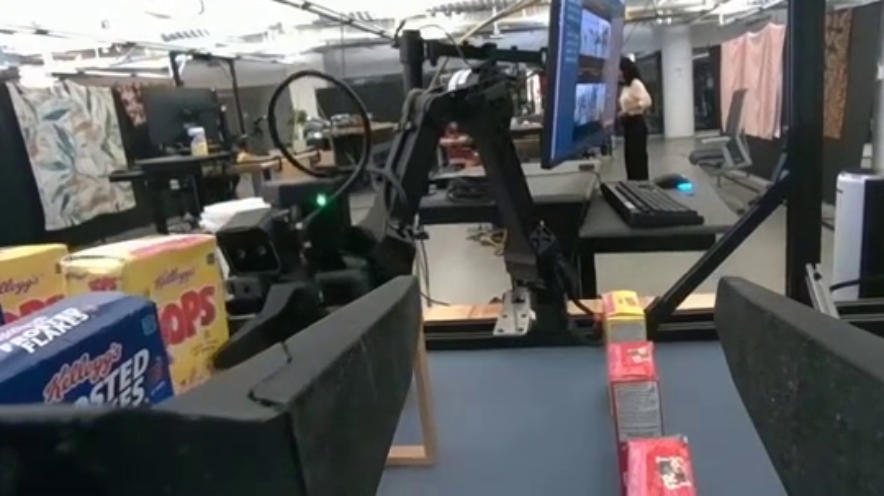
Input: Let me know the depth of the yellow box near (162, 267). Use a full sentence.
Output: The distance from the camera to the yellow box near (162, 267) is 311 mm.
Input: Shift the hand to face the red box near (657, 457): how much over and up or down? Use a full sentence.
Output: The lateral and vertical move bringing the gripper in line with the red box near (657, 457) is 79 mm right and 220 mm down.
Input: Along the approach vector, what's the offset from the TCP to the blue cereal box near (79, 354)? Use a full sentence.
Output: Counting only the direction the gripper points, the blue cereal box near (79, 354) is ahead of the jaw tips by 62 mm.
Input: In the wrist image, what vertical offset does the blue cereal box near (79, 354) have from the end effector's pointing axis? Use a full sentence.
Output: The gripper-frame vertical offset from the gripper line to the blue cereal box near (79, 354) comes out to 59 mm down.
Input: Should the TCP slide left or right to align with the blue cereal box near (79, 354)? Use a full sentence.
Output: The lateral correction needed for the blue cereal box near (79, 354) is to the left.
Input: Which way, and how far, should the hand shift sideways to be centered on the yellow box near (162, 267)? Use a full sentence.
Output: The side offset from the fingertips to the yellow box near (162, 267) works out to 223 mm left.
